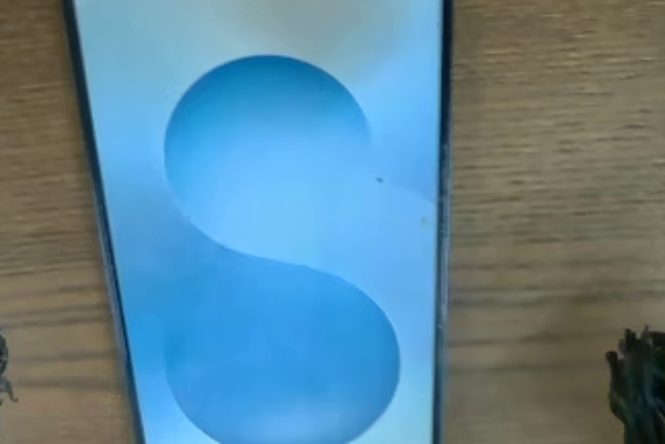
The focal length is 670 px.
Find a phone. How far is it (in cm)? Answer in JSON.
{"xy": [261, 23], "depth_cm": 13.3}
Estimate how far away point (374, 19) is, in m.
0.13
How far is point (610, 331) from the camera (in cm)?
16.9
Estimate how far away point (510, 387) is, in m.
0.17
